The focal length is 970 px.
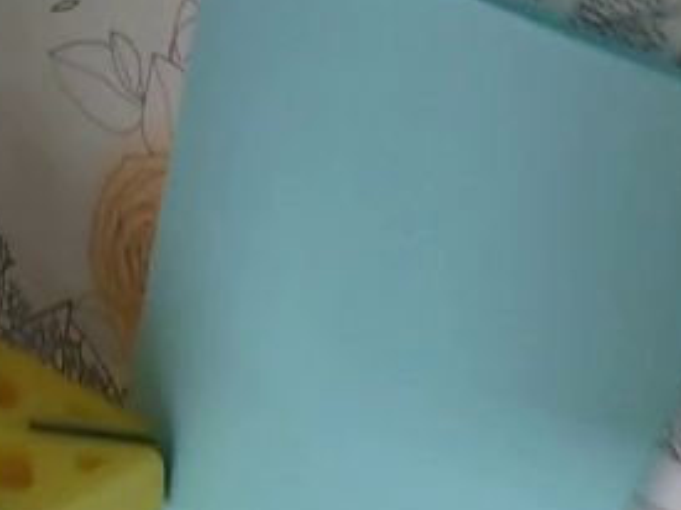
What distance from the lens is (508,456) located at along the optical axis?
0.13 metres

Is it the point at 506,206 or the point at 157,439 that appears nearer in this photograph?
the point at 506,206

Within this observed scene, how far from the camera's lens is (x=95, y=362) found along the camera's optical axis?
188 millimetres

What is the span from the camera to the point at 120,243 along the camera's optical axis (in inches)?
6.97

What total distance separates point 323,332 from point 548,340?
0.04 meters

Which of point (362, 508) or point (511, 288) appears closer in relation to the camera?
point (511, 288)

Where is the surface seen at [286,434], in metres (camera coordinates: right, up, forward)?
(-0.008, -0.028, 0.155)

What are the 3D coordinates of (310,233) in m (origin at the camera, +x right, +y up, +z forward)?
(-0.004, 0.003, 0.145)

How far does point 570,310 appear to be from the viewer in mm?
119

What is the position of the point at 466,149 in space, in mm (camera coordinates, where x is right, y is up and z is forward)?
(17, 14, 125)

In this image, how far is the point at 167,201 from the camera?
0.543 feet

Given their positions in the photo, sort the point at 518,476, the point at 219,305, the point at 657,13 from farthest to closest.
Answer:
the point at 219,305
the point at 518,476
the point at 657,13

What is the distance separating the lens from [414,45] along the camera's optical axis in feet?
0.42

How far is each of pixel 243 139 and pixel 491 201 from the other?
0.148 ft

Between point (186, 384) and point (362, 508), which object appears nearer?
point (362, 508)

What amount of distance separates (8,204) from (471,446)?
0.360ft

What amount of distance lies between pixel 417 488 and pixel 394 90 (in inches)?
2.25

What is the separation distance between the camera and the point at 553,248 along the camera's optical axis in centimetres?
11.9

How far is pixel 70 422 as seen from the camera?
16.5cm

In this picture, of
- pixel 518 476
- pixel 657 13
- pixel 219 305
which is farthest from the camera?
pixel 219 305

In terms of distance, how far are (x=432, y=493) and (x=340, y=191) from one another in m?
0.04

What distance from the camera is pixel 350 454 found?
0.15 m
